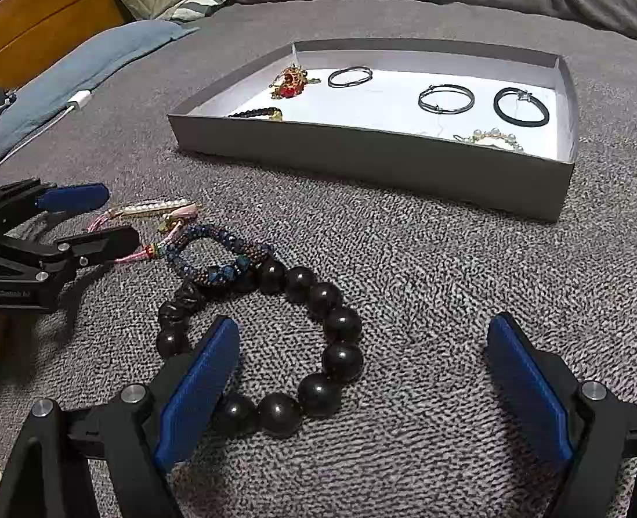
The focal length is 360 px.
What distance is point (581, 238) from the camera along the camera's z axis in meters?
0.138

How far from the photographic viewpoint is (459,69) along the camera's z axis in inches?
11.15

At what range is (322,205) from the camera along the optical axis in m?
0.194

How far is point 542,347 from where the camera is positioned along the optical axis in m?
0.110

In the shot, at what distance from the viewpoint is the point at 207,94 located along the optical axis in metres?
0.295

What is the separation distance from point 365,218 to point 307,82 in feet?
0.743

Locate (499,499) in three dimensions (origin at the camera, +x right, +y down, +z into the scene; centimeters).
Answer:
(5.1, 7.5, 8.0)

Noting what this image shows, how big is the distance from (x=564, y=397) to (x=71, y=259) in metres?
0.210

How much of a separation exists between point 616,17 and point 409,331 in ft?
2.339

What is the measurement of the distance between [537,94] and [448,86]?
0.081 metres

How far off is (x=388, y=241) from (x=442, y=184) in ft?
0.142

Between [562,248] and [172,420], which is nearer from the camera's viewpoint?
[172,420]

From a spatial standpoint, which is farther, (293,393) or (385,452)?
(293,393)

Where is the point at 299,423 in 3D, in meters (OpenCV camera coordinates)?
(-0.007, 0.053, 0.108)

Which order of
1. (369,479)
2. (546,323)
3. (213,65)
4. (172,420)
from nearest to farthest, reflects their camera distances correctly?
(172,420)
(369,479)
(546,323)
(213,65)

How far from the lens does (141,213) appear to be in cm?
22.5

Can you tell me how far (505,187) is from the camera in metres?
0.154

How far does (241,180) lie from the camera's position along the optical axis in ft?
0.755

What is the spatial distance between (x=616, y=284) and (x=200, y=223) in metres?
0.222

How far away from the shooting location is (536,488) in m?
0.078

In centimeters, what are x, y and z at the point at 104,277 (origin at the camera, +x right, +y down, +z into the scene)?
(-12.4, 1.3, 18.1)

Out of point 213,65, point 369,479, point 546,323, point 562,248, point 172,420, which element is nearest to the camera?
point 172,420

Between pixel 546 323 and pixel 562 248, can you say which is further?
pixel 562 248
